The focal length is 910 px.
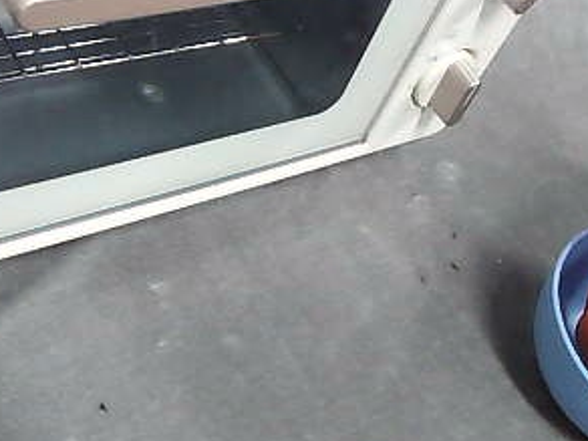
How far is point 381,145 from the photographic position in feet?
1.69

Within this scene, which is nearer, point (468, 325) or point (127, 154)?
point (127, 154)

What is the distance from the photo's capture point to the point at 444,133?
1.898 ft

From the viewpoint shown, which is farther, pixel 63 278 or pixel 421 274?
pixel 421 274

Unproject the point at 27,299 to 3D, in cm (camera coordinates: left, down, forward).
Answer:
(12.0, 3.6, 41.3)

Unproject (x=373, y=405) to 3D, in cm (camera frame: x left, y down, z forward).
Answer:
(-3.9, 9.0, 43.8)

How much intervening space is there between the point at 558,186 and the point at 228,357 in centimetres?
26.7

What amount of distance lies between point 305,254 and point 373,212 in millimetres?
57

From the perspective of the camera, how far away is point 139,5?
0.27 m

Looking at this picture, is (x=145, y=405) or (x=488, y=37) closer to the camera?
(x=145, y=405)

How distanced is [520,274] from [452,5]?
0.17 metres

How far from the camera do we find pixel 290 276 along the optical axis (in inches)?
18.51

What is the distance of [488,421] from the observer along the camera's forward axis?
0.46 m

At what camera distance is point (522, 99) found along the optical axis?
2.053 feet

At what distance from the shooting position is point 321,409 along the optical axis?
0.43m

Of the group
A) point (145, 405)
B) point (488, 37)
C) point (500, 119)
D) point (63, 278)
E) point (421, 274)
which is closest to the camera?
point (145, 405)

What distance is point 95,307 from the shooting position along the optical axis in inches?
16.62

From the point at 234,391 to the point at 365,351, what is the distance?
0.08 meters

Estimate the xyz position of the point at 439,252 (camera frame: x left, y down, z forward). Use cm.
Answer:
(-8.3, 1.8, 51.5)

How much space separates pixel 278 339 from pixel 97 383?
9.2 centimetres

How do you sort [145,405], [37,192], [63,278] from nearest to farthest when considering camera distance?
[37,192], [145,405], [63,278]

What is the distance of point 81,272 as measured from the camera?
43.0cm

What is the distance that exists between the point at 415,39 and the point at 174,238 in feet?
0.50
